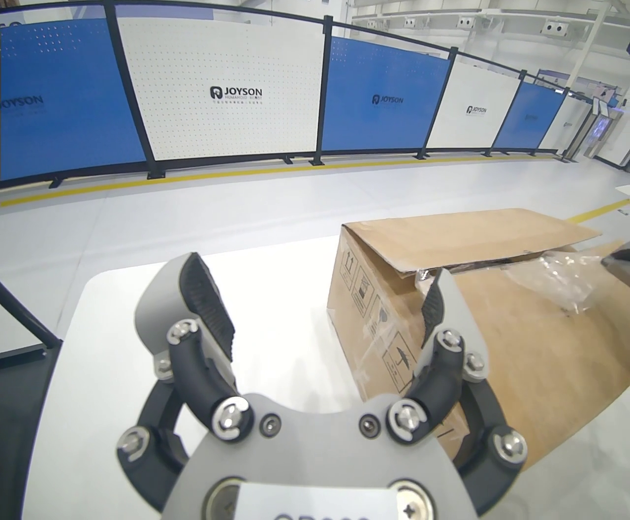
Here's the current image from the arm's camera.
What's the camera's distance to pixel x=291, y=143?
A. 8.96 meters B. 17.87 meters C. 4.50 meters D. 2.25 meters
Answer: D.
How far away from the viewer does pixel x=447, y=61 sit?
A. 2.28 meters B. 1.21 meters
Answer: A.
Please report the distance between the lens and pixel x=174, y=69.
A. 0.97 meters B. 1.55 meters C. 2.49 meters D. 0.60 meters
Answer: B.
